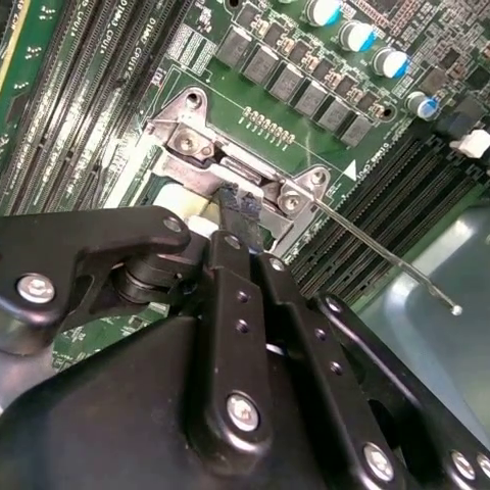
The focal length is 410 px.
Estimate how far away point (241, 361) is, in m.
0.072
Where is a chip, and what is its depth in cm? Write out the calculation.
Position in the image: (264, 60)
Edges: (252, 80), (270, 50)
Apparent size = √((270 − 252)² + (80 − 50)²) = 35 px
Real size ≈ 1.0 cm
Depth = focal length × real size ÷ apparent size = 410 × 1.0 ÷ 35 = 11.7 cm
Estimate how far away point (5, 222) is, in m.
0.080
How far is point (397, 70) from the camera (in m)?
0.128
